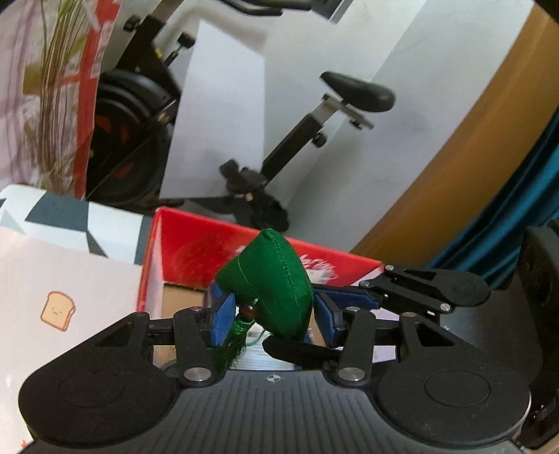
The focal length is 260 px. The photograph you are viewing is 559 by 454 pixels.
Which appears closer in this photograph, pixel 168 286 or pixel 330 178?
pixel 168 286

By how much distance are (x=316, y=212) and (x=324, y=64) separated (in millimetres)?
633

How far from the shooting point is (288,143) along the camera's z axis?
2.645 feet

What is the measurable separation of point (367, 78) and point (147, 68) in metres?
0.857

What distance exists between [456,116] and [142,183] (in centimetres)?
100.2

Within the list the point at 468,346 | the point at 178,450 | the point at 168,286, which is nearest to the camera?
the point at 178,450

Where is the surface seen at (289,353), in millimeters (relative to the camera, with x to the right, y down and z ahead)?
(9, 71, 147)

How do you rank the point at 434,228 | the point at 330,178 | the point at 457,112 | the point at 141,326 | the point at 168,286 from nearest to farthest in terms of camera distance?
1. the point at 141,326
2. the point at 168,286
3. the point at 457,112
4. the point at 434,228
5. the point at 330,178

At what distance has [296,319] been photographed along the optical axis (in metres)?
0.146

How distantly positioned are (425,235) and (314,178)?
599 millimetres

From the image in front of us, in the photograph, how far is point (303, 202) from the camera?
1.223 meters

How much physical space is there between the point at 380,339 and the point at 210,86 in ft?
2.408

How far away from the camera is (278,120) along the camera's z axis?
1.008 meters

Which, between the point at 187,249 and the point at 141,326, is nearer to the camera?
the point at 141,326

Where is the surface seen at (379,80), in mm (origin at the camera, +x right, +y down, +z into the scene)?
(433, -637, 871)

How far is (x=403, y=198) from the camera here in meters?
0.686

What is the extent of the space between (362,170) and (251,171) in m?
0.419

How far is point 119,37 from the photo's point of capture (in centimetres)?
47.1

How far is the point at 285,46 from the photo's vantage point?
0.794 meters

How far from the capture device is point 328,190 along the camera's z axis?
3.464 ft

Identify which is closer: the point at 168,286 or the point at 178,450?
the point at 178,450

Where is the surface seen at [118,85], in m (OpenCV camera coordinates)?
(-0.439, -0.425, 0.548)

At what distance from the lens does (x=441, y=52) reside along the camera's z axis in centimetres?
58.2
